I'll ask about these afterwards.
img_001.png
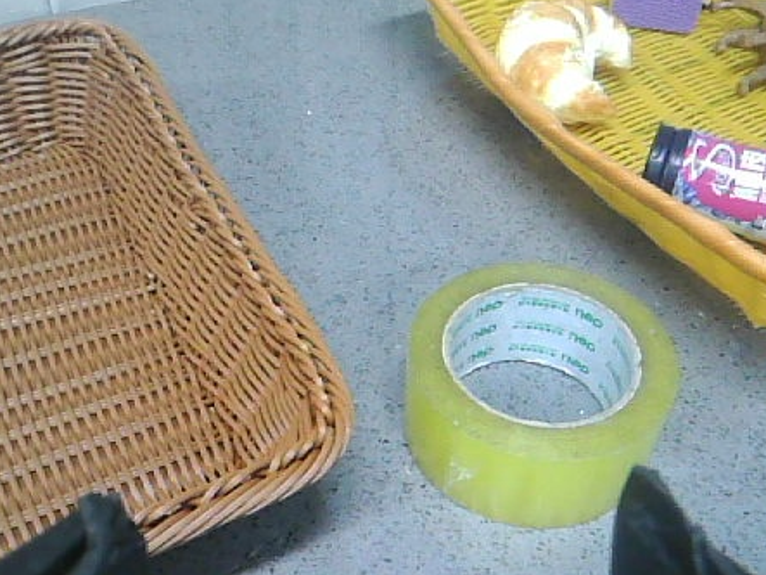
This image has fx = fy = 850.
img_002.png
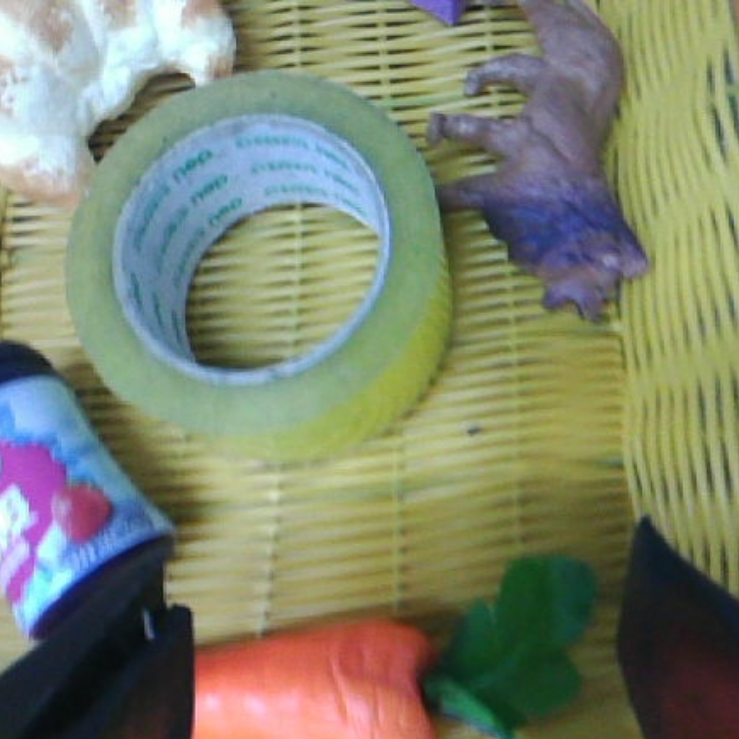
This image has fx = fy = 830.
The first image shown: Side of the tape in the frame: right.
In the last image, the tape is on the left.
